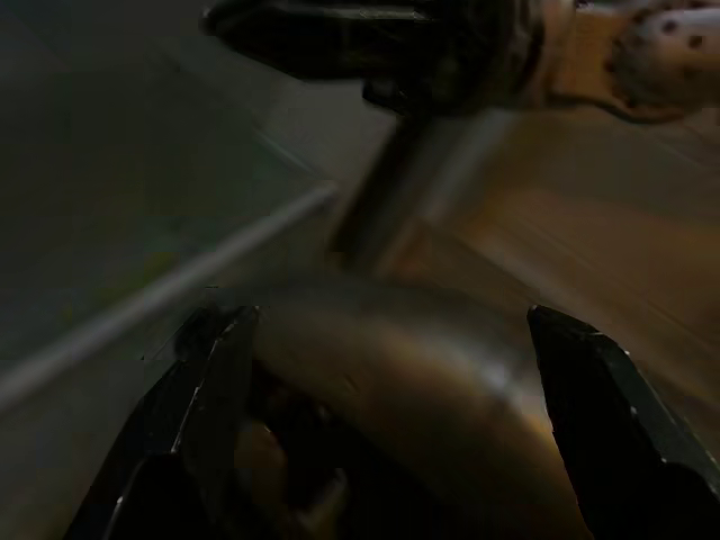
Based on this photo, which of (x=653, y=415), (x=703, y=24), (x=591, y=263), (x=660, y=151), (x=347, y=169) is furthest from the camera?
(x=347, y=169)

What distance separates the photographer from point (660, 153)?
1.142 ft

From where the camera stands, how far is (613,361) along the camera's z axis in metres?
0.08

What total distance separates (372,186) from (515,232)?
15.2cm

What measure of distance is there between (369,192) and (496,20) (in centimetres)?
30.8

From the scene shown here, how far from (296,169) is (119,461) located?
0.46 metres

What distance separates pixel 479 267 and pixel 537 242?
6.0cm

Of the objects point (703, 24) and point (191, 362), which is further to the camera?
point (703, 24)

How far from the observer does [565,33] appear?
20.6cm

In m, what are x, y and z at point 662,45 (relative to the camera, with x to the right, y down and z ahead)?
(0.131, -0.098, 0.201)

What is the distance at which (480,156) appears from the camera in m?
0.41

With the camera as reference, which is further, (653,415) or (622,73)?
(622,73)

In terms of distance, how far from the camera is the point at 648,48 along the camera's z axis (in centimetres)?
20.4

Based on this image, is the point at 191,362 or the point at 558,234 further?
the point at 558,234

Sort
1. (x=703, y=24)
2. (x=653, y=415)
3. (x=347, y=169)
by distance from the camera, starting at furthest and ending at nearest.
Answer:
1. (x=347, y=169)
2. (x=703, y=24)
3. (x=653, y=415)

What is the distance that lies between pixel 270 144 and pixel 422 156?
175mm

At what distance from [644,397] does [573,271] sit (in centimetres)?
37.7

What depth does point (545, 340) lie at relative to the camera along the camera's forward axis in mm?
98

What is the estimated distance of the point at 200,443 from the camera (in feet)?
0.24

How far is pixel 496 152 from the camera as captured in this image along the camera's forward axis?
405mm

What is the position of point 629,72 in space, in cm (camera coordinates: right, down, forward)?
(12.4, -9.2, 21.4)

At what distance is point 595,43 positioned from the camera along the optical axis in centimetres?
21.2

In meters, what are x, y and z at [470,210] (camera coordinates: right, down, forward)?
(0.102, -0.055, 0.438)
